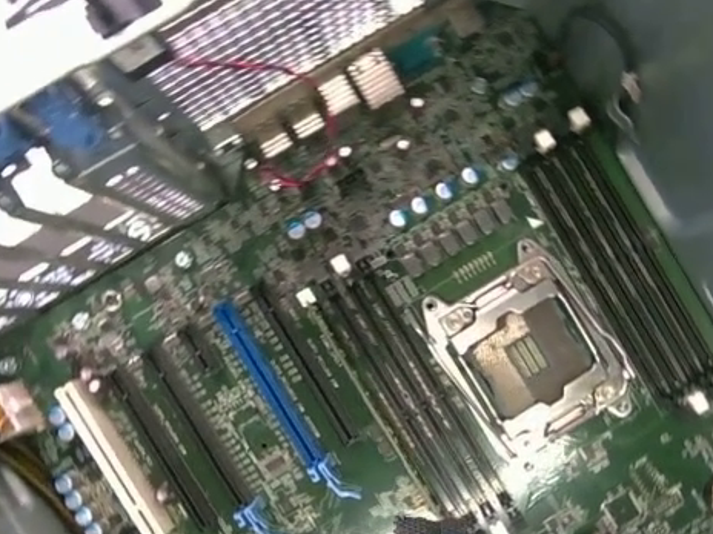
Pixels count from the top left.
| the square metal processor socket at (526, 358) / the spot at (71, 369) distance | 0.225 m. |
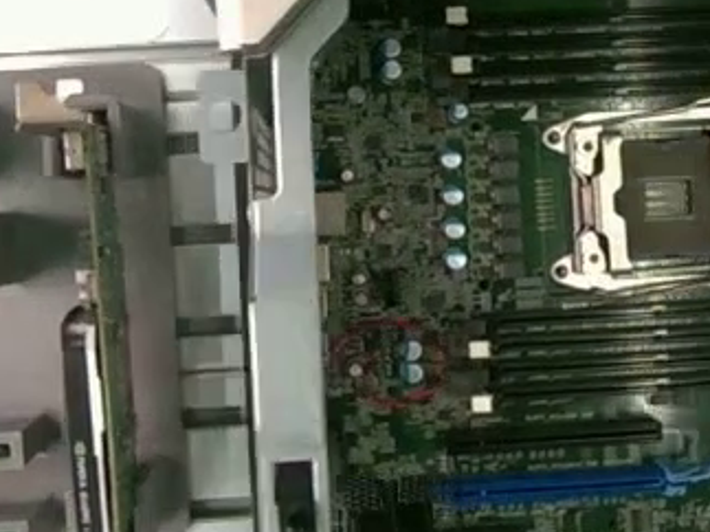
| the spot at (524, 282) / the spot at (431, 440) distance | 0.077 m. |
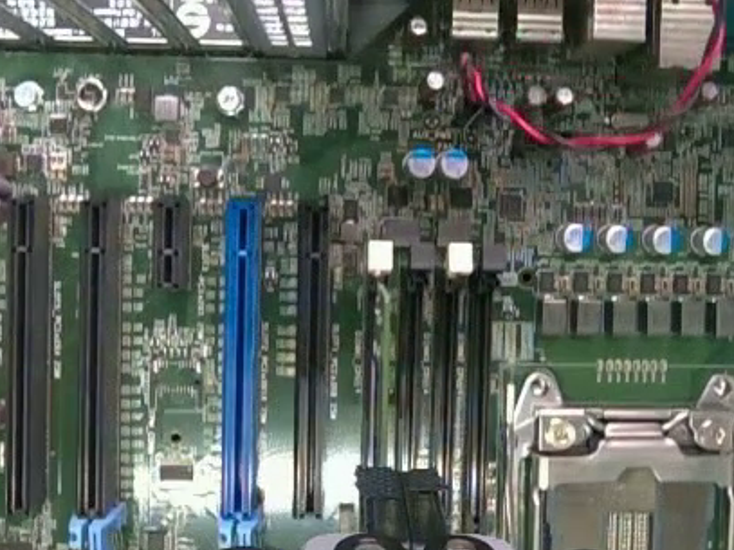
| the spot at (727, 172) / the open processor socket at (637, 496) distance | 0.101 m. |
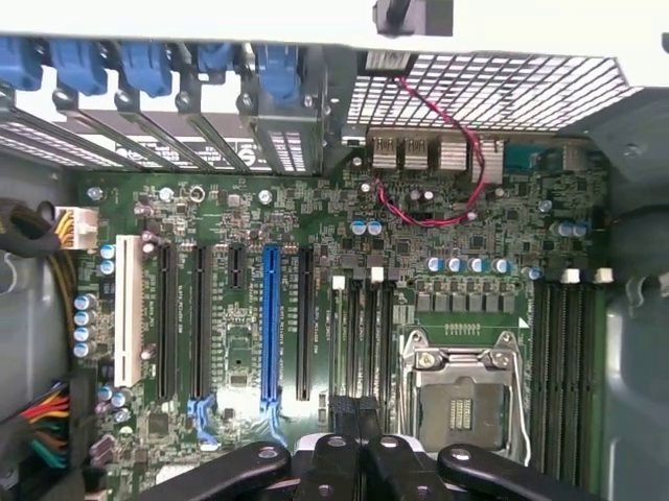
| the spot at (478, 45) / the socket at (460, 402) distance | 0.211 m. |
